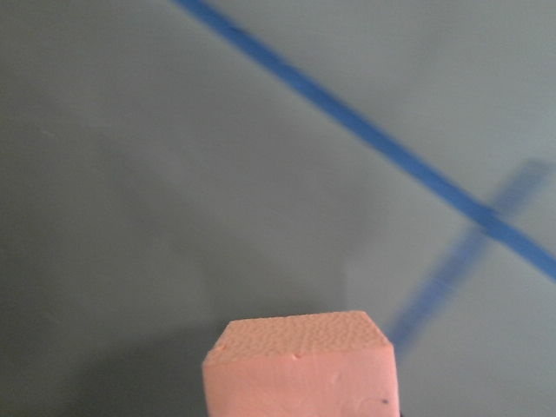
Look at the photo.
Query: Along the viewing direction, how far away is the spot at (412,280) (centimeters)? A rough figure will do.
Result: roughly 20 centimeters
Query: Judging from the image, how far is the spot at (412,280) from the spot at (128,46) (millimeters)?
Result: roughly 187 millimeters
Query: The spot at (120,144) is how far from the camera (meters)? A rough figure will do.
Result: roughly 0.21 meters
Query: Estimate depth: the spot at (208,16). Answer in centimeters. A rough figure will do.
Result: roughly 21 centimeters
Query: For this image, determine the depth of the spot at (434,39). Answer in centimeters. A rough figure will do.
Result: roughly 20 centimeters
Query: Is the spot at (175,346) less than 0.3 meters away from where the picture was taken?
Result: yes
